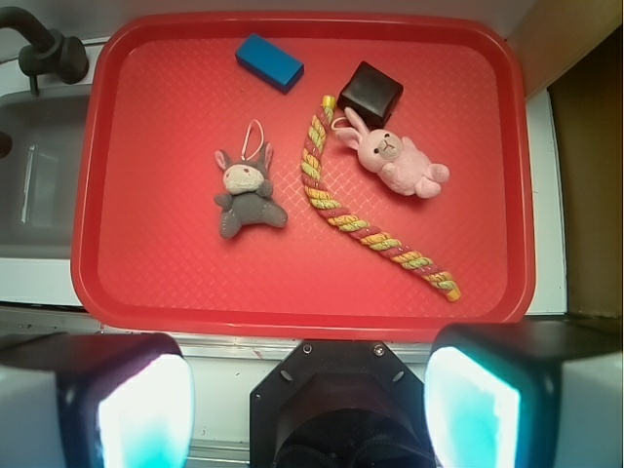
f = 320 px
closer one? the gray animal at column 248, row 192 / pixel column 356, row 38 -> gray animal at column 248, row 192
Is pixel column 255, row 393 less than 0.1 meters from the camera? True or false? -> false
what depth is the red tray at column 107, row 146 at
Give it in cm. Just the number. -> 30.0
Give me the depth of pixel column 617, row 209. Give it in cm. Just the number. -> 22.7
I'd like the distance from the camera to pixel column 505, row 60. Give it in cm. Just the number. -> 28.8
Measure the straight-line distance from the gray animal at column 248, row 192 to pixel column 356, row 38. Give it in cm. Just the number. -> 19.1
